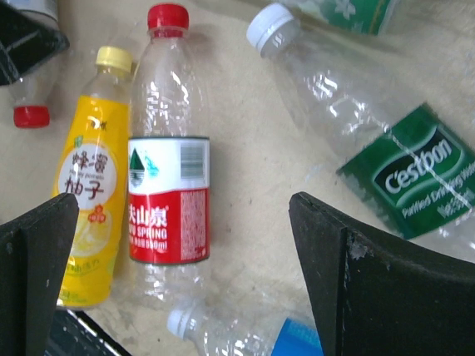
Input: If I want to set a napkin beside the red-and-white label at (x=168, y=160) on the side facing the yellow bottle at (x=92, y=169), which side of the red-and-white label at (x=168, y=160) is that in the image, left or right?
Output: Left
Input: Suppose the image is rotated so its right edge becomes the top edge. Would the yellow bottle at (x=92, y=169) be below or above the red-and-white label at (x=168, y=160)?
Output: Below
